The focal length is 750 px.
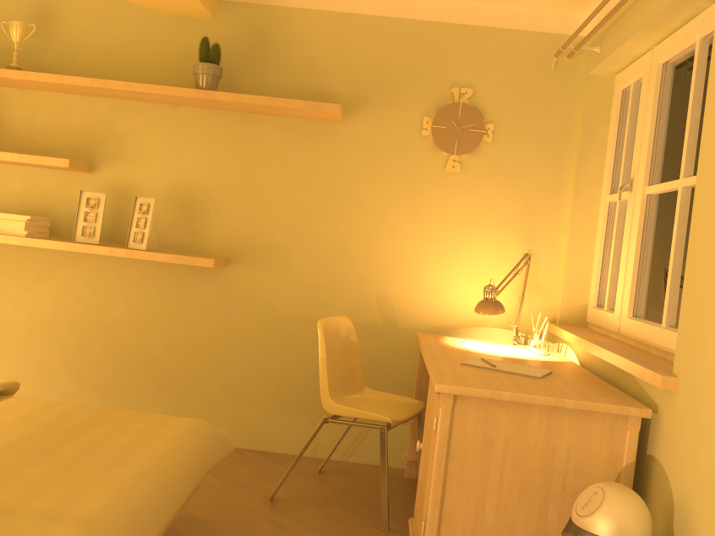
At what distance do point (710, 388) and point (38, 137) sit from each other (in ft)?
11.1

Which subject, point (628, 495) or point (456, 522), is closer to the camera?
point (628, 495)

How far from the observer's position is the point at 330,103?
3546 mm

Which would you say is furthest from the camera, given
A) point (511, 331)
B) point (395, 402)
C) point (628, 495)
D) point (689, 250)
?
point (511, 331)

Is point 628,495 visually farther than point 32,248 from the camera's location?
No

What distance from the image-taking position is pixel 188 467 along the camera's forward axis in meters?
2.36

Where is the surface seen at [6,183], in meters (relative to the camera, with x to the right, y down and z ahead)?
(-1.85, -0.44, 3.92)

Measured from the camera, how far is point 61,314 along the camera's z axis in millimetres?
3925

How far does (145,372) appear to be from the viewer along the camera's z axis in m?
3.92

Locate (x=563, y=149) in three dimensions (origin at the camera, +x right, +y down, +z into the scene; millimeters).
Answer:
(1045, -604, 3811)

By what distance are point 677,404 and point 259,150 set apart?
2.40m

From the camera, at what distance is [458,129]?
380 cm

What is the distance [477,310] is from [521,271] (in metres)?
0.56

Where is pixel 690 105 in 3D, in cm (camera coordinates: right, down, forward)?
(122, -59, 274)

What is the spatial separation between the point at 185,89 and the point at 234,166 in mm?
488

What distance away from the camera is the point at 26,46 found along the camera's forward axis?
3.89 metres

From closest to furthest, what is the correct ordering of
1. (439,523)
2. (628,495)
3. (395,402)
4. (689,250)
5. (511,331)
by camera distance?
(628,495)
(689,250)
(439,523)
(395,402)
(511,331)

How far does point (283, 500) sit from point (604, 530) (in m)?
1.56

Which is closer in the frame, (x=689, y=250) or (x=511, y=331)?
(x=689, y=250)

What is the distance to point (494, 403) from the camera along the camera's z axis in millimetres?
2402

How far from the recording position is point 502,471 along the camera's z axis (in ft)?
7.90

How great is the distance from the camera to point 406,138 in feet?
12.6

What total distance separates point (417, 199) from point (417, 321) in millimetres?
625
